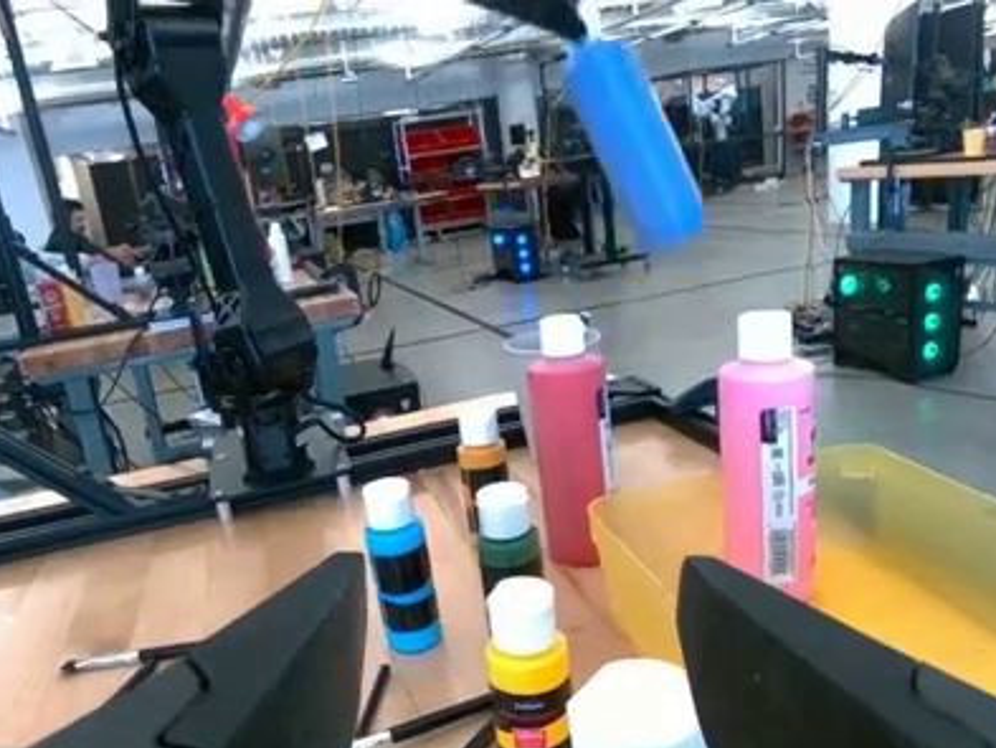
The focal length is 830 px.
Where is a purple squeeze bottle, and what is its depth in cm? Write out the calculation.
Location: (632, 140)
Opposite edges: (596, 158), (669, 123)
Span in pixels = sqrt((669 - 596)**2 + (158 - 123)**2) = 81 px
Physical span ~ 5.0 cm
Depth = focal length * physical span / span in pixels = 830 * 5.0 / 81 = 51.2 cm
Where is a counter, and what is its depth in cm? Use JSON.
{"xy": [29, 685], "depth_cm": 50.6}
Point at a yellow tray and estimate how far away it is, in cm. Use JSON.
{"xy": [966, 597], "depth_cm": 43.5}
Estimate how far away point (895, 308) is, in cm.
335.7
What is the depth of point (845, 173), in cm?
352.7
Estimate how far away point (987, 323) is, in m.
3.770
